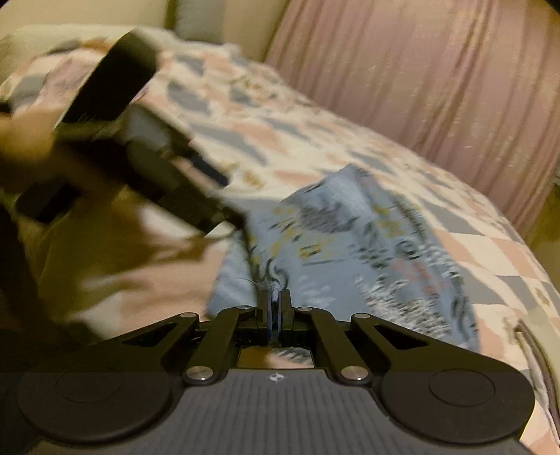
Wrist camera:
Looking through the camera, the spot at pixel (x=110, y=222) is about 7.3 inches away.
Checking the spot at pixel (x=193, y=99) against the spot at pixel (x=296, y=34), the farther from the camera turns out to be the spot at pixel (x=296, y=34).
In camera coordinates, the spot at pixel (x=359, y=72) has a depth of 64.4 inches.
